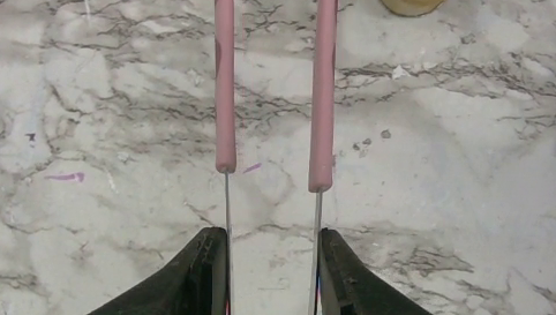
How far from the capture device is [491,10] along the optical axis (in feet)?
0.946

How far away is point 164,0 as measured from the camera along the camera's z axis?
306mm

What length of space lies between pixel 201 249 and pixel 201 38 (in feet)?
0.689

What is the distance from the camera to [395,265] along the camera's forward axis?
1.029ft

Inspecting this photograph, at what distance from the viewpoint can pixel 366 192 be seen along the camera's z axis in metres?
0.309

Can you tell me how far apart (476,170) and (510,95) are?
0.048 metres

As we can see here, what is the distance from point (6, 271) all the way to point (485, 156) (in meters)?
0.322

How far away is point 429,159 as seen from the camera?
11.92 inches

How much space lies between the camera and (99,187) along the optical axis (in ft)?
1.069

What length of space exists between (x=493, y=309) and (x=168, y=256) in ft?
0.693

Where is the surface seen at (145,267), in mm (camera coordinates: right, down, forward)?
(-87, 72, 330)

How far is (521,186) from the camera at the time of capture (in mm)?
299

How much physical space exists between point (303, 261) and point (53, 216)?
0.549 feet

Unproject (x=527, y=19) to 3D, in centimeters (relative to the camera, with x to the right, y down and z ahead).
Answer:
(14.4, -8.0, 28.7)

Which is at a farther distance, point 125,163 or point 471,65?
point 125,163

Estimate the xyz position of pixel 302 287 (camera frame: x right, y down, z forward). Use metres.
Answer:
(0.016, 0.084, 0.321)

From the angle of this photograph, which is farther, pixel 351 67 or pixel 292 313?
pixel 292 313

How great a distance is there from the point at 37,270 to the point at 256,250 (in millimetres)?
150

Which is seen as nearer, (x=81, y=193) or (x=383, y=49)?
(x=383, y=49)

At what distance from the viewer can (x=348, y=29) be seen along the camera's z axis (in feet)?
0.977

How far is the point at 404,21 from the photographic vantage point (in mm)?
294
